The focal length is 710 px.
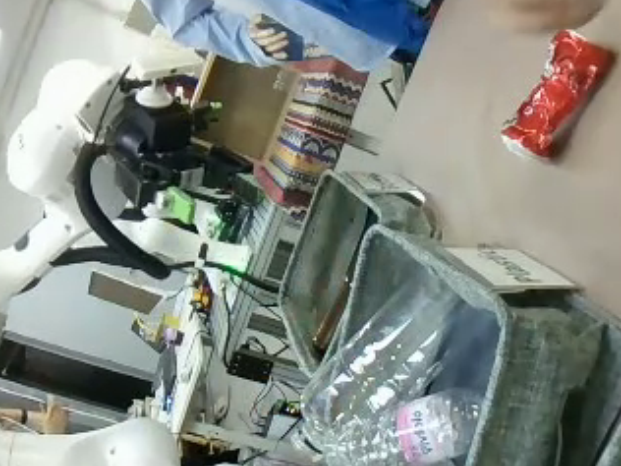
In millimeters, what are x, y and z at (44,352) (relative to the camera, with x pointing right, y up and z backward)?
(-2397, -1015, -5987)

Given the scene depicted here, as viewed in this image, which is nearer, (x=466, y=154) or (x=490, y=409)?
(x=490, y=409)

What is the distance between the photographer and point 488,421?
1.367 feet

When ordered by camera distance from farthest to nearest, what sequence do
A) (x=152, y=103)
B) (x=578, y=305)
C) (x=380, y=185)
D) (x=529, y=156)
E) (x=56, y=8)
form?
(x=56, y=8)
(x=380, y=185)
(x=152, y=103)
(x=529, y=156)
(x=578, y=305)

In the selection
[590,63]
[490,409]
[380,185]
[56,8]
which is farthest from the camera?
[56,8]

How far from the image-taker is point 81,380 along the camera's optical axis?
19.850 feet

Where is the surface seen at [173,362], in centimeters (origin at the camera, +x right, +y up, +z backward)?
(-58.3, -53.5, -292.7)

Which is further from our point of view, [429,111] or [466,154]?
[429,111]

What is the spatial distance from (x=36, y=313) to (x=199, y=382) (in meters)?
3.762

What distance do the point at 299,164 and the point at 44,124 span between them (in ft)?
4.856

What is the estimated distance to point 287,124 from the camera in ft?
8.072

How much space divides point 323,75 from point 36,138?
1.549 metres

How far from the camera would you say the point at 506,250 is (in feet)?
2.031

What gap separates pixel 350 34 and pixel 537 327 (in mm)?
853

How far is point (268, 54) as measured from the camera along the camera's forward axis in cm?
133.4

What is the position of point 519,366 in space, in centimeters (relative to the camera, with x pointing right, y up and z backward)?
(12.7, -8.1, -41.4)

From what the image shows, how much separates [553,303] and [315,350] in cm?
46.1

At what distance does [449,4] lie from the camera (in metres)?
1.022

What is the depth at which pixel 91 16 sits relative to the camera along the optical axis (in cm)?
564.5

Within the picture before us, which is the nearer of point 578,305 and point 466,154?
point 578,305

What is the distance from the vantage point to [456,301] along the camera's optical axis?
67.6 centimetres

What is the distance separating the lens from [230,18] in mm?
1388

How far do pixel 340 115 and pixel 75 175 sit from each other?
149.5 centimetres
